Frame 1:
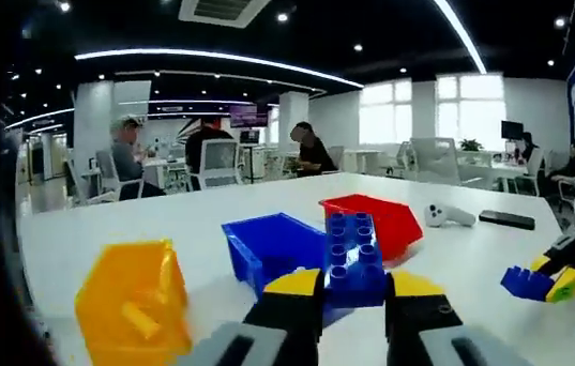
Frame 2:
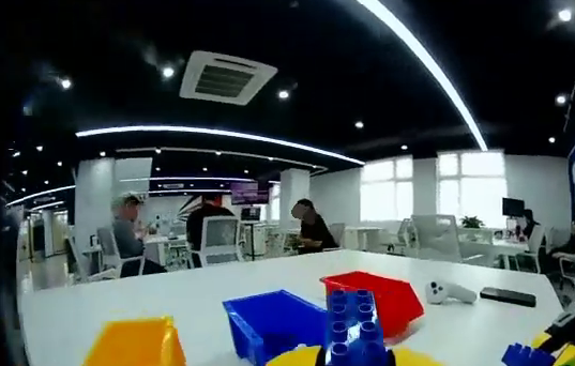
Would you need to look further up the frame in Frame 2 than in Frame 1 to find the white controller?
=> no
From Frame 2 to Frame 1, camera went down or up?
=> down
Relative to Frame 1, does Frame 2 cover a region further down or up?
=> up
